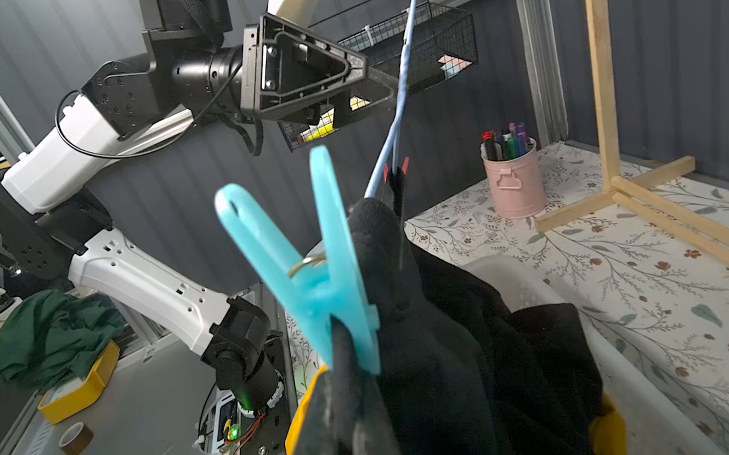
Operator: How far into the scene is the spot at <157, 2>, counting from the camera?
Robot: 28.8 centimetres.
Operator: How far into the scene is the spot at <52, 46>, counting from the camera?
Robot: 57.5 centimetres.
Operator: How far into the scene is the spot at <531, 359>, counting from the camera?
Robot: 30.8 centimetres.
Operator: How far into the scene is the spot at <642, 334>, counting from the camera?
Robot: 45.2 centimetres.
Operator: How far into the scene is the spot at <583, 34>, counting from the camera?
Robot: 70.6 centimetres.
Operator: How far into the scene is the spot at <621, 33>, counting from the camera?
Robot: 63.8 centimetres.
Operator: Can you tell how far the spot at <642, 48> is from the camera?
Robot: 62.0 centimetres.
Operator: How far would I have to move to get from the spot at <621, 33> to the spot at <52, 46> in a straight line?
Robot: 98.8 centimetres.
